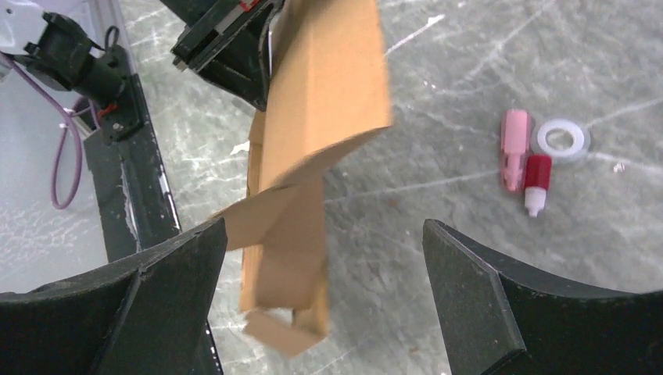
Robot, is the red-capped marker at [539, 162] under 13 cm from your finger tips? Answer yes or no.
no
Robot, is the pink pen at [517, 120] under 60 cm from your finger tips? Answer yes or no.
yes
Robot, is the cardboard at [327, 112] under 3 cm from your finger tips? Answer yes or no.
no
